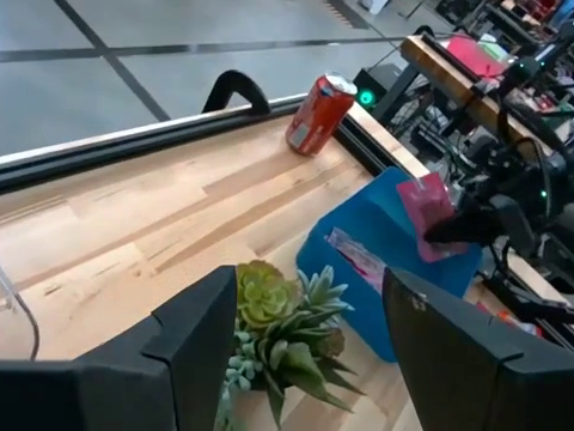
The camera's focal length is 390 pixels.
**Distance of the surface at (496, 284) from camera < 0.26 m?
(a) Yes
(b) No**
(b)

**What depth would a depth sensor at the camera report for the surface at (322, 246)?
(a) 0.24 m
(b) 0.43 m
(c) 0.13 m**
(b)

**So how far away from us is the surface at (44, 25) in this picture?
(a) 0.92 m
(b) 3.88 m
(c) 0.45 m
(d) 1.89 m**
(d)

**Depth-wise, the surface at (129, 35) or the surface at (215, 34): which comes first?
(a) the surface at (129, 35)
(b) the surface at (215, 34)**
(a)

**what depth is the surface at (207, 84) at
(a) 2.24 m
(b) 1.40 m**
(a)

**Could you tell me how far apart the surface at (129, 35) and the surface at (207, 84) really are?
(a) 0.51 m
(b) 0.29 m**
(a)

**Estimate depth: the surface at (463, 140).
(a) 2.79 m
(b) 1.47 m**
(a)

